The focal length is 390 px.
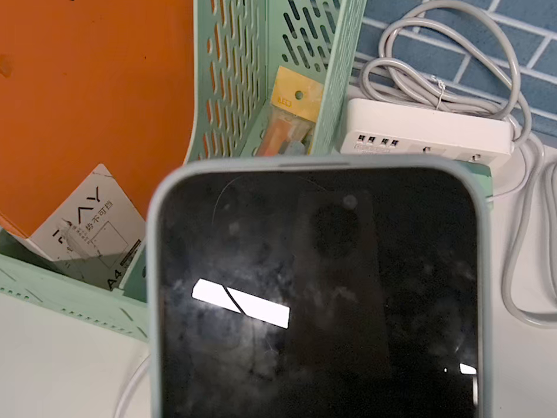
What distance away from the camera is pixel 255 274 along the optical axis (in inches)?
3.16

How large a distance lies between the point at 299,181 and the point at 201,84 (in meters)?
0.205

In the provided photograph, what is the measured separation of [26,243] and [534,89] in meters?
0.481

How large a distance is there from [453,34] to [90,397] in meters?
0.439

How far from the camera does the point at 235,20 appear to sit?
0.291 m

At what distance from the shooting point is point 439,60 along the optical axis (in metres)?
0.429

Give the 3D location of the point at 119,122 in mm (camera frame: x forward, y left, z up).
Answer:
(268, 99, 50)

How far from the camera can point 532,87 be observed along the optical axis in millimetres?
413

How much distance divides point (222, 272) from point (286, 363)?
2.1cm

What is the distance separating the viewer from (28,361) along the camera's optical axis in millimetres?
295

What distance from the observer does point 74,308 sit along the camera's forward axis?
0.921 feet

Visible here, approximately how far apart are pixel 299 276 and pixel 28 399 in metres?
0.289

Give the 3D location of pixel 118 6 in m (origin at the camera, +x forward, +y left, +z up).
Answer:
(0.248, 0.091, 0.109)

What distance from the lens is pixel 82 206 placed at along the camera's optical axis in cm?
26.0

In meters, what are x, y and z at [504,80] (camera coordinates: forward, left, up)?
(0.400, -0.240, 0.126)

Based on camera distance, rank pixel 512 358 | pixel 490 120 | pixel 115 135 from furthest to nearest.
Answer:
pixel 490 120 > pixel 512 358 > pixel 115 135

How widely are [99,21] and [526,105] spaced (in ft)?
1.280

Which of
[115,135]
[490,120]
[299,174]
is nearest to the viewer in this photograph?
[299,174]

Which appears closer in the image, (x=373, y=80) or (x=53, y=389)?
(x=53, y=389)

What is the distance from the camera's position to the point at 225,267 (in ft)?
0.267

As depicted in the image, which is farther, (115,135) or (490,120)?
(490,120)

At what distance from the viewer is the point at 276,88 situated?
1.313 feet

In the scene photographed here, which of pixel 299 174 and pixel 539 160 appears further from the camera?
pixel 539 160
